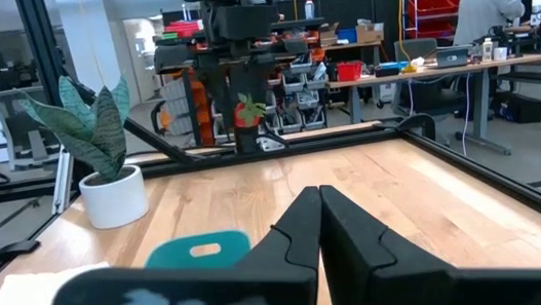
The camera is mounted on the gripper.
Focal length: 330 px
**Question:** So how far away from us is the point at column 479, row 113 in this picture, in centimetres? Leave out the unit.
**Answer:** 305.0

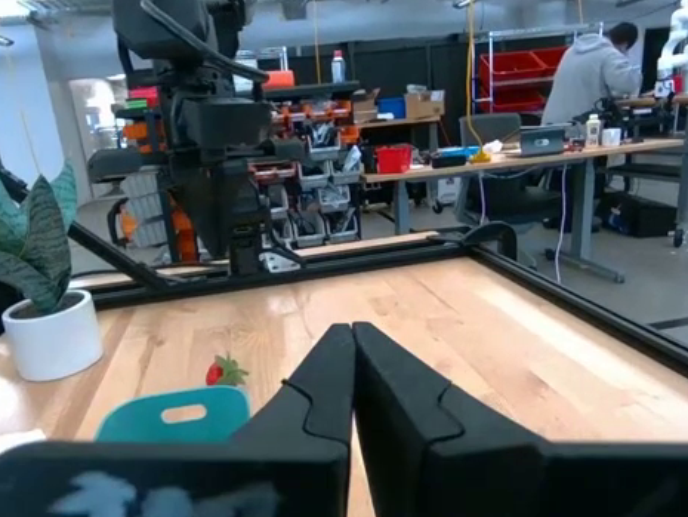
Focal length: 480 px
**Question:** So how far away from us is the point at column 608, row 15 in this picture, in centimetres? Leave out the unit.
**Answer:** 511.2

